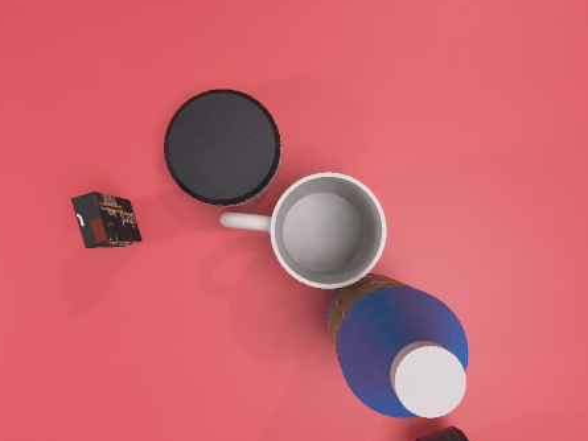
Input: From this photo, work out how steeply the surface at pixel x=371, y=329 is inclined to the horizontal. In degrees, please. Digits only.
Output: 64
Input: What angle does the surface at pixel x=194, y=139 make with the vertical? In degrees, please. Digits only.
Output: 90
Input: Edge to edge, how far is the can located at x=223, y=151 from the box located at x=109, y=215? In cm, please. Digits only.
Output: 4.1
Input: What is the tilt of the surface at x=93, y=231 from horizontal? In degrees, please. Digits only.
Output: 0
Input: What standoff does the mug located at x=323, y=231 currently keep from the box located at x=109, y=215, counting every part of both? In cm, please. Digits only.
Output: 6.8
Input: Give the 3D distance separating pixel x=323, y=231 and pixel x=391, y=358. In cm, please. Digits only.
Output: 19.8
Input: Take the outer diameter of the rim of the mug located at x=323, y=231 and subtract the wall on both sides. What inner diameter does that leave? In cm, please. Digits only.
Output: 6.7
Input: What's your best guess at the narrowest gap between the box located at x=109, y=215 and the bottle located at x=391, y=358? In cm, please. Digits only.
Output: 15.2
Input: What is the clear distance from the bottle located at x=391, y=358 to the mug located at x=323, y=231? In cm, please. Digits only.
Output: 0.6
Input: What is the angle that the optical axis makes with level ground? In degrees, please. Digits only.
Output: 88
